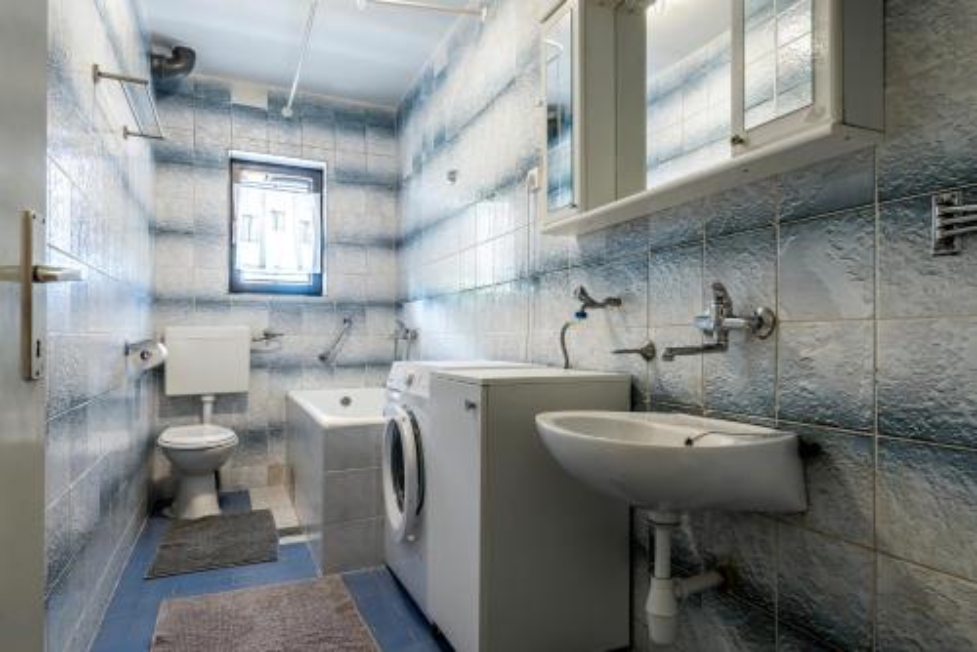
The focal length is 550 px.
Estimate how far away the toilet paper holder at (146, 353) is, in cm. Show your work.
Edge pixels: (125, 355), (167, 355)
Physical span ≈ 20.9 cm
Span in pixels = 167 − 125 = 42 px
Depth = focal length × physical span ÷ span in pixels = 550 × 20.9 ÷ 42 = 273.7 cm
